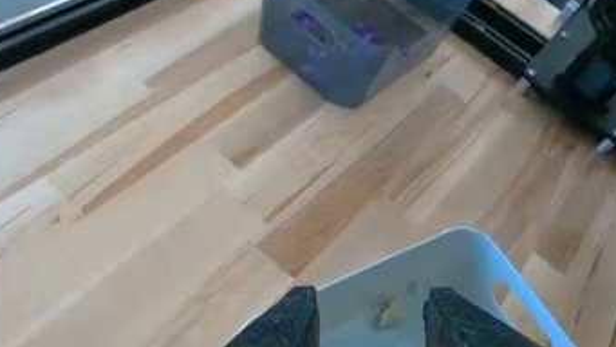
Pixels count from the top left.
Between pixel column 170, row 320 and pixel column 158, row 140, the one that comes first in depth is pixel column 170, row 320.
Taking depth into account, pixel column 206, row 281 and pixel column 158, row 140 are thirteen centimetres apart.
Pixel column 190, row 279 is at a depth of forty centimetres.
